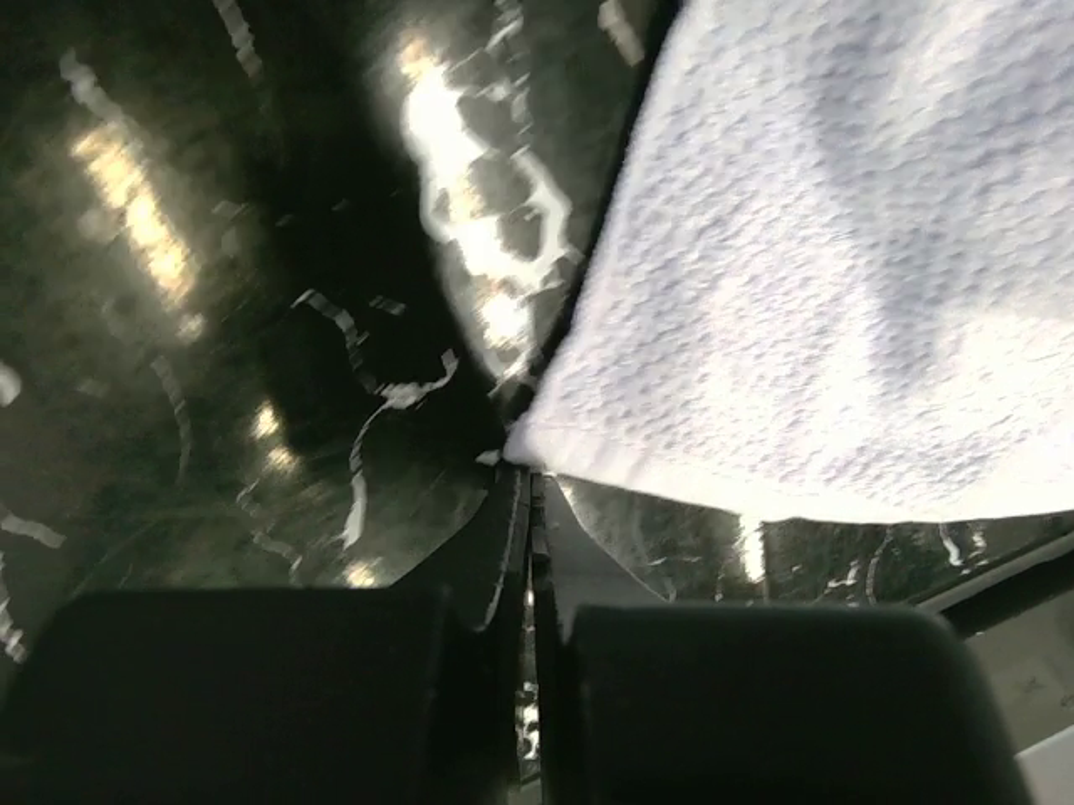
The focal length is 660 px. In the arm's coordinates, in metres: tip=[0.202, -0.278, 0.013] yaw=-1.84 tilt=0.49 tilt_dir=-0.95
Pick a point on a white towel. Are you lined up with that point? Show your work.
White towel: at (823, 331)
Spot straight below the gripper: (531, 493)
Gap right in the image ≈ 0.071 m
Gap up in the image ≈ 0.032 m
Image right, in the arm's axes = (cos(yaw), sin(yaw)) = (cos(-1.84), sin(-1.84)) = (-0.266, -0.964)
Image up, in the arm's axes = (-sin(yaw), cos(yaw)) = (0.964, -0.266)
Move = gap right × image right + gap up × image up = 0.071 × (-0.266, -0.964) + 0.032 × (0.964, -0.266) = (0.012, -0.077) m
Target = tip + move = (0.202, -0.278) + (0.012, -0.077) = (0.214, -0.355) m
Distance to move = √(0.012² + (-0.077)²) = 0.078 m
Lined up (within 0.02 m)? 0.078 ≥ 0.02, so no
